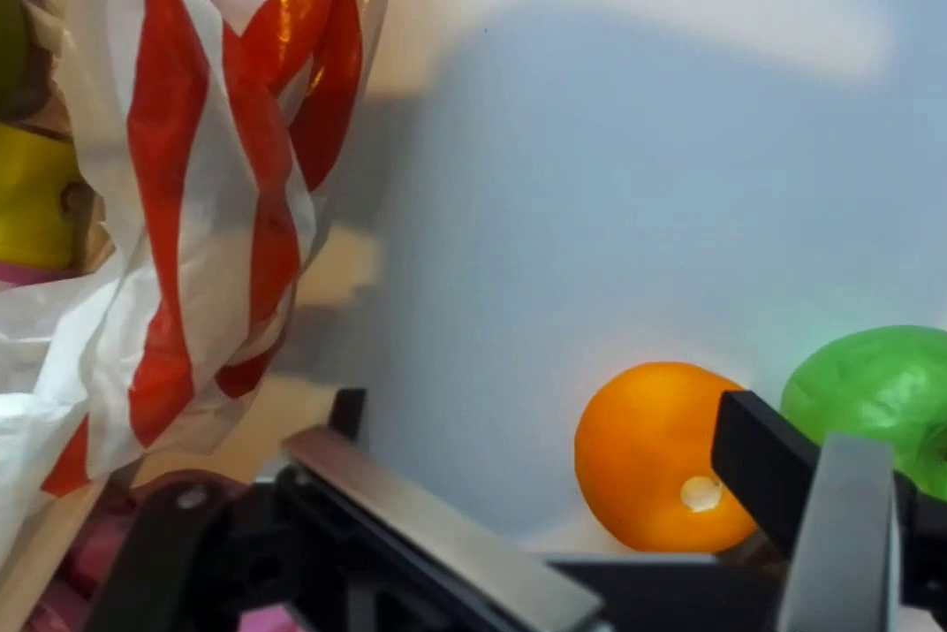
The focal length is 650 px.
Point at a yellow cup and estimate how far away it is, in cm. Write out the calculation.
Position in the image: (21, 198)
Endpoints: (3, 281), (37, 132)
Span in pixels = √((37 − 3)² + (281 − 132)²) = 153 px
True span ≈ 5.8 cm
Depth = focal length × true span ÷ span in pixels = 650 × 5.8 ÷ 153 = 24.6 cm
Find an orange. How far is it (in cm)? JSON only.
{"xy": [648, 460], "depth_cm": 24.2}
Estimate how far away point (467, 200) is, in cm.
27.4
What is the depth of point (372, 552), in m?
0.090
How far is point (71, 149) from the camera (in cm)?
25.0
